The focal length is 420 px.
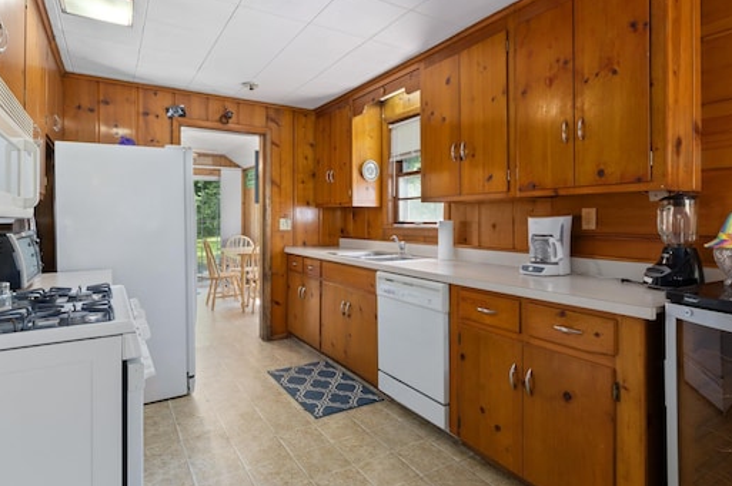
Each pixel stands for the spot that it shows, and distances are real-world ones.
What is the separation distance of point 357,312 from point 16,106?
230 cm

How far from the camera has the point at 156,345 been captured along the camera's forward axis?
285 centimetres

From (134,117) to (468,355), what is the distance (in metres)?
3.32

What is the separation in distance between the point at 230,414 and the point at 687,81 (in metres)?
2.96

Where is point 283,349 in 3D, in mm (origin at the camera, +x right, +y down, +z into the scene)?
(-786, 1004, 3961)

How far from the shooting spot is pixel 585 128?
1.98m

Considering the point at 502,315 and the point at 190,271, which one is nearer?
the point at 502,315

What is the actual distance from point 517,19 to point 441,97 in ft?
2.14

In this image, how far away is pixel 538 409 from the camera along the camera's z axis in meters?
1.83

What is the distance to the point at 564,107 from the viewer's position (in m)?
2.06

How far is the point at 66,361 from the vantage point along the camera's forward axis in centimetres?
113

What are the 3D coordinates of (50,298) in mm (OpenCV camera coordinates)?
(-1190, 208, 1545)

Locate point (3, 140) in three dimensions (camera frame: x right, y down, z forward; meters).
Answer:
(-1.07, -0.30, 1.18)

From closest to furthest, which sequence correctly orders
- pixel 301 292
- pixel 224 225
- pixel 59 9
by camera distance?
1. pixel 59 9
2. pixel 301 292
3. pixel 224 225

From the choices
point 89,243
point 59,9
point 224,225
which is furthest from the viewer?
point 224,225

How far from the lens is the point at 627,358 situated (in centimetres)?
152

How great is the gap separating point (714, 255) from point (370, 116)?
2.85 metres

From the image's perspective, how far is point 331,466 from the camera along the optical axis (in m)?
2.12

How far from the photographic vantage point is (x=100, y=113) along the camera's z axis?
338 centimetres

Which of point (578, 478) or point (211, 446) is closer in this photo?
point (578, 478)

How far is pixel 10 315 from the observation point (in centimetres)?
117

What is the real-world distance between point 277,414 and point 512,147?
2147mm

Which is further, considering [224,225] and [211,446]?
[224,225]
